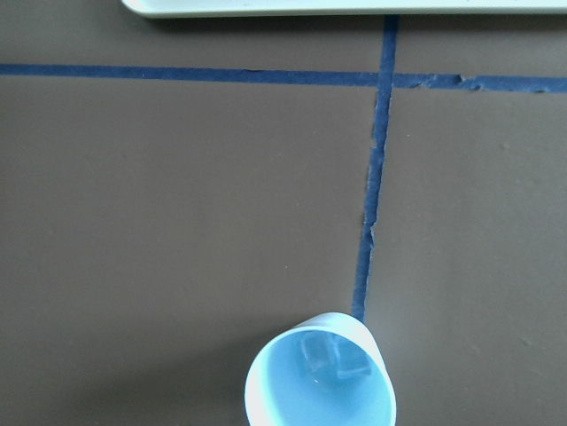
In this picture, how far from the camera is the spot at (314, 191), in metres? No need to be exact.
0.29 m.

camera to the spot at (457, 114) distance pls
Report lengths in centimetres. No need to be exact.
27 cm.

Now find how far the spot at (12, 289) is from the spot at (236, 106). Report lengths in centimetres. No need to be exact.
25 cm.

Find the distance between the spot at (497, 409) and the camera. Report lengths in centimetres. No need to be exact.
26 cm.

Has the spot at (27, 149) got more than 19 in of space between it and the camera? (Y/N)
N.

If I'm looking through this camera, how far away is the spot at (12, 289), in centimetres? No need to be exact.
35 cm.

